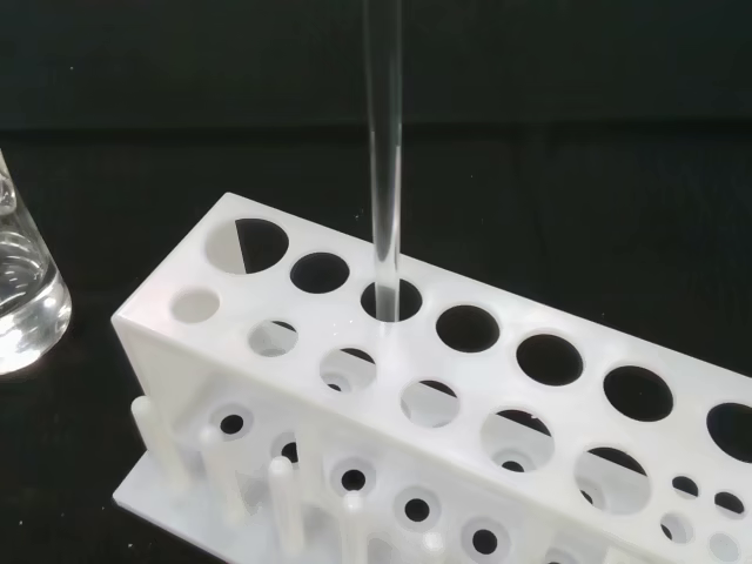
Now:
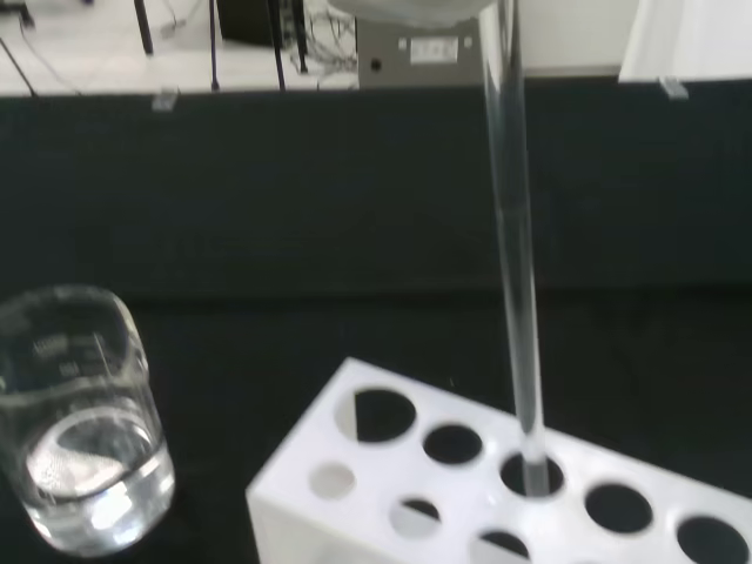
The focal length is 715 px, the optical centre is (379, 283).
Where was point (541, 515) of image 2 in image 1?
[393, 336]
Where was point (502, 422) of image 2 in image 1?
[368, 253]
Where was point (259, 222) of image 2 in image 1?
[167, 47]
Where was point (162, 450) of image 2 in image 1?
[56, 280]
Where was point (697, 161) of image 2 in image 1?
out of view
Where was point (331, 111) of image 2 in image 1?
out of view
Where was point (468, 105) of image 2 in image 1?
out of view
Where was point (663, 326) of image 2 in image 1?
[571, 161]
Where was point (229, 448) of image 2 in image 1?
[128, 279]
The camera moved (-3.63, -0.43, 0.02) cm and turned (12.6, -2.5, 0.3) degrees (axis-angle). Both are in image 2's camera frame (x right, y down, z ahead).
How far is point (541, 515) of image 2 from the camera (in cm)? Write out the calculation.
Same point in image 1: (393, 336)
Lens distortion: small
Without the rotation = (393, 336) rotated by (-12.6, 2.5, -0.3) degrees = (426, 500)
Parallax in x = 426 - 541 = -115 px
Pixels from centre = 426 - 379 = 47 px
Depth = (focal length · move right - pixels from centre · move ahead) / parallax = (715 · (-3.63) - 47 · 0.02) / (-115) = (-2595.45 - 0.94) / (-115) = -2596.39 / (-115) = 22.6 cm
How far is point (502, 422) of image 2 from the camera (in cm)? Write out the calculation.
Same point in image 1: (368, 253)
Lens distortion: small
Without the rotation = (368, 253) rotated by (-12.6, 2.5, -0.3) degrees = (400, 412)
Parallax in x = 400 - 502 = -102 px
Pixels from centre = 400 - 379 = 21 px
Depth = (focal length · move right - pixels from centre · move ahead) / parallax = (715 · (-3.63) - 21 · 0.02) / (-102) = (-2595.45 - 0.42) / (-102) = -2595.87 / (-102) = 25.4 cm
